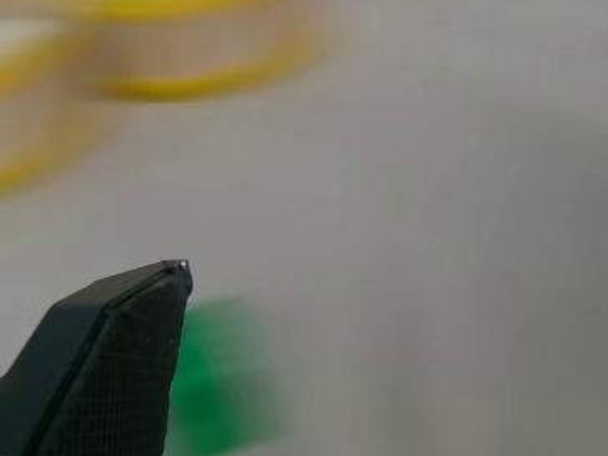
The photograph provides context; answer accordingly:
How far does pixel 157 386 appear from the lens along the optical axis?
8.7cm

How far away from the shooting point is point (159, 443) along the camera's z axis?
0.087 metres

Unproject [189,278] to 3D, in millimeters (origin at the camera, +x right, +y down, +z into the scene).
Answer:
(-18, 8, 104)

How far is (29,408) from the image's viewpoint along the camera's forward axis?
0.063 m

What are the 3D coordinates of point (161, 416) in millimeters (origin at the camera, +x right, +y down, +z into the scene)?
(-19, 25, 88)

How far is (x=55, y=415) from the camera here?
0.064m

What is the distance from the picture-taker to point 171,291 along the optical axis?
0.095m

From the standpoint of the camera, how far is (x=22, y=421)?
62 millimetres

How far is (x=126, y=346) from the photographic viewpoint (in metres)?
0.077

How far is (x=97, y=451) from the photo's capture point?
0.069 m

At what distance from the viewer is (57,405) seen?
0.211ft
